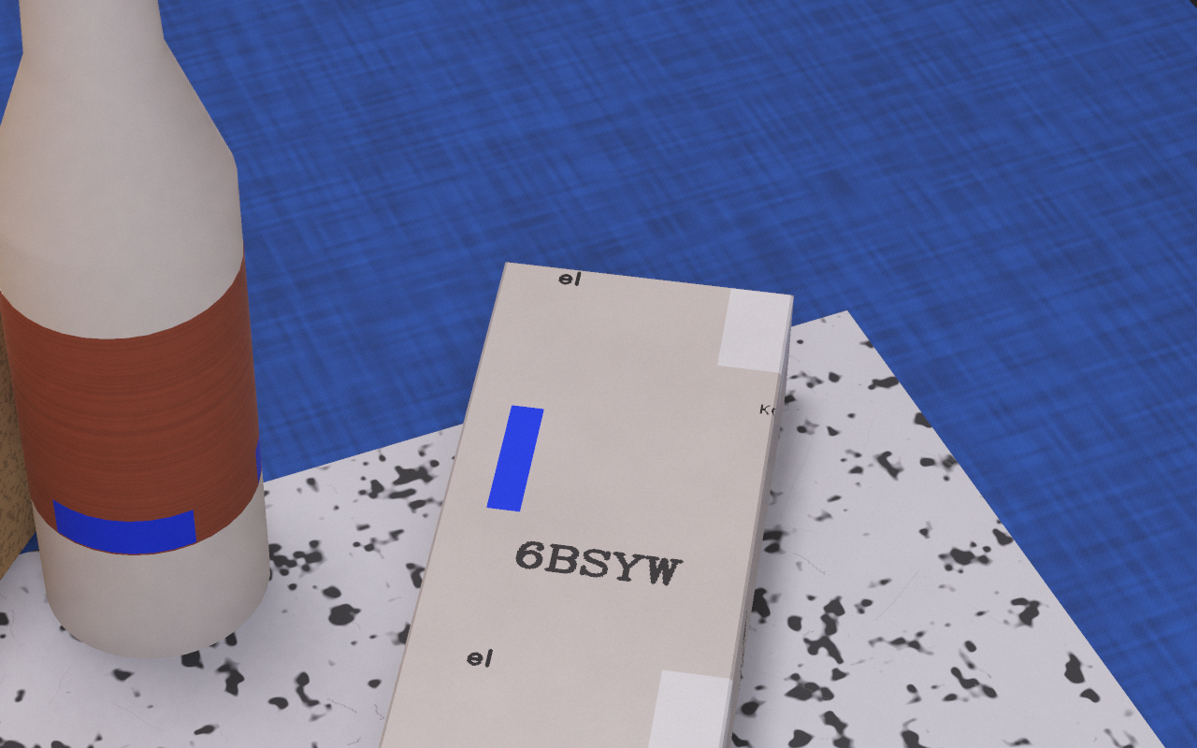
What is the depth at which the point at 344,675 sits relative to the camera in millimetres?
801

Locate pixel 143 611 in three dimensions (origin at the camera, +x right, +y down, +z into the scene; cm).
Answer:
(-11.7, 6.1, 79.1)

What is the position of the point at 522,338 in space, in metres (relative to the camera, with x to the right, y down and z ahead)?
(-0.021, -0.010, 0.838)

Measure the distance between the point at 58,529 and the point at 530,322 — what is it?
0.14 meters

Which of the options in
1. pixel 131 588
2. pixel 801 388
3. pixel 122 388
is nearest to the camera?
pixel 122 388

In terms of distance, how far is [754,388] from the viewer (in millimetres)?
825

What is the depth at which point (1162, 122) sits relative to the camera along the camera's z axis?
97.0 centimetres

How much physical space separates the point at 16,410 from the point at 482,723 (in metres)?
0.16

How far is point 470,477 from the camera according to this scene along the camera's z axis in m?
0.80

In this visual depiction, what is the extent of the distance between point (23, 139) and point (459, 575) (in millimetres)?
159

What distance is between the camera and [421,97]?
0.97 metres

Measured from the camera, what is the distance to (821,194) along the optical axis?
942 mm

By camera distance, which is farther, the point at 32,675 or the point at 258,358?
the point at 258,358

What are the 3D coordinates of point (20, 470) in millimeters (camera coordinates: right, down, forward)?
(-153, 26, 814)

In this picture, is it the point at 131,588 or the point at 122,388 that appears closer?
the point at 122,388

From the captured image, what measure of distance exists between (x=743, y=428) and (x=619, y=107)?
18.8 cm

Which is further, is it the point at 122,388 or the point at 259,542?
the point at 259,542

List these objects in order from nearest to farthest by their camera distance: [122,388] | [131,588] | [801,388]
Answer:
[122,388] < [131,588] < [801,388]

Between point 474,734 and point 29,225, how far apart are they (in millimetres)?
160

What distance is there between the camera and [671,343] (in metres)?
0.84

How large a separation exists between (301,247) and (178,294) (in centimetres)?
20.1

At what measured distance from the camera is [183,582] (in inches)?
30.95

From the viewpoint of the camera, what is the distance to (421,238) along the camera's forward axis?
92.4 centimetres
